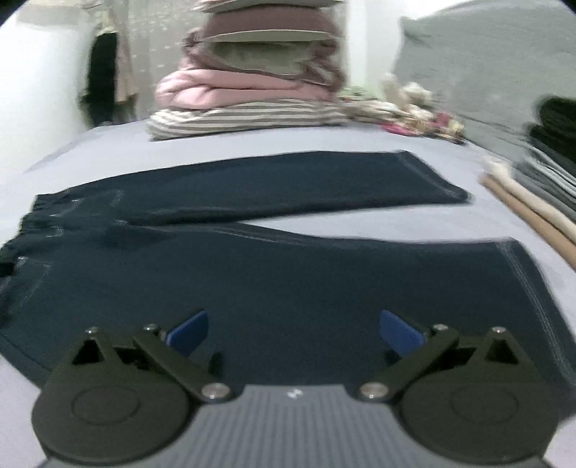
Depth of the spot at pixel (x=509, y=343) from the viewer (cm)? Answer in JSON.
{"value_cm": 6.3}
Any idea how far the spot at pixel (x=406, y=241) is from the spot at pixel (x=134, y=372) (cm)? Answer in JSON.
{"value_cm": 26.5}
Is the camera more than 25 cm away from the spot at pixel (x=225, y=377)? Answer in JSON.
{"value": false}
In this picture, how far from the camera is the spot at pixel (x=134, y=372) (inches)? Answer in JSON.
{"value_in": 2.2}
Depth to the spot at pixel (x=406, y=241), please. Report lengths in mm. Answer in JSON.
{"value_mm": 264}
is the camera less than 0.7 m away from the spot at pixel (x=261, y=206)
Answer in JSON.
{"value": true}
